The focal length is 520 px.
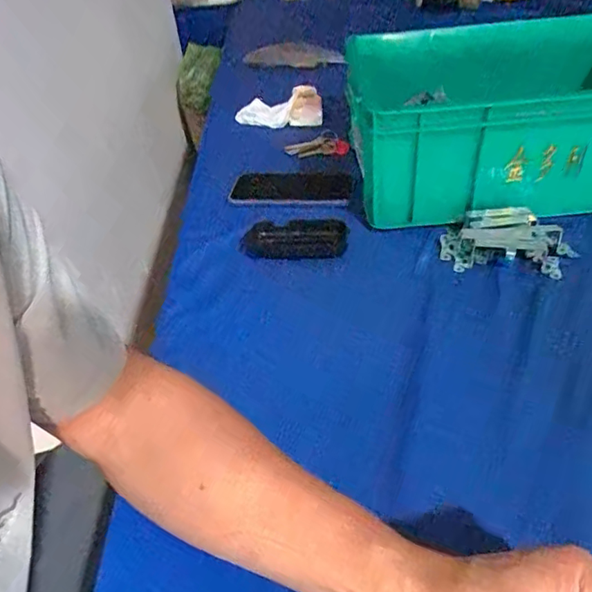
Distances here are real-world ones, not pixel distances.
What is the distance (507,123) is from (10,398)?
0.50m

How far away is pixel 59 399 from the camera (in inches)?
12.28

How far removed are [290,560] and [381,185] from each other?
446 mm

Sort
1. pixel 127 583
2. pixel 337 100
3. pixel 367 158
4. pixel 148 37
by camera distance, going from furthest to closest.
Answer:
pixel 148 37, pixel 337 100, pixel 367 158, pixel 127 583

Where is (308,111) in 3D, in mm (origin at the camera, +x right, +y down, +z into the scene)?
(22, -313, 884)

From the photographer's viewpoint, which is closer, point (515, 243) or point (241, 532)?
point (241, 532)

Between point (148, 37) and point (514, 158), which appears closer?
point (514, 158)

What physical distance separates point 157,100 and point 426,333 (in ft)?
4.40

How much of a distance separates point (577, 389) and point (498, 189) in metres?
0.27

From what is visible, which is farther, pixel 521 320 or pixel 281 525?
pixel 521 320

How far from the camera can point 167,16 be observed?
1.67m

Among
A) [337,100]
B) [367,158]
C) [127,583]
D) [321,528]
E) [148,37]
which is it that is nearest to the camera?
[321,528]

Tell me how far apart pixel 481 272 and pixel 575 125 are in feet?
0.57

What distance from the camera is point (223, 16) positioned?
5.077 ft

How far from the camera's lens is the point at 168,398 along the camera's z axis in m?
0.35

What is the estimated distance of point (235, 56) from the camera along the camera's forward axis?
1.35 meters

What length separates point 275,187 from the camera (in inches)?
28.31

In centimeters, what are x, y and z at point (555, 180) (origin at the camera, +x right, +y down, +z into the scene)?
(30.4, -13.6, 61.0)

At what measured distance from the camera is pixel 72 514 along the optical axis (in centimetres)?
42.3

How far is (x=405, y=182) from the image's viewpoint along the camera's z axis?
1.974 feet

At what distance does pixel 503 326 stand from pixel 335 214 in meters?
0.23

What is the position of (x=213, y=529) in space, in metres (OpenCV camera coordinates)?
(-0.051, 0.144, 0.320)

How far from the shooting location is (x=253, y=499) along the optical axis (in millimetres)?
315
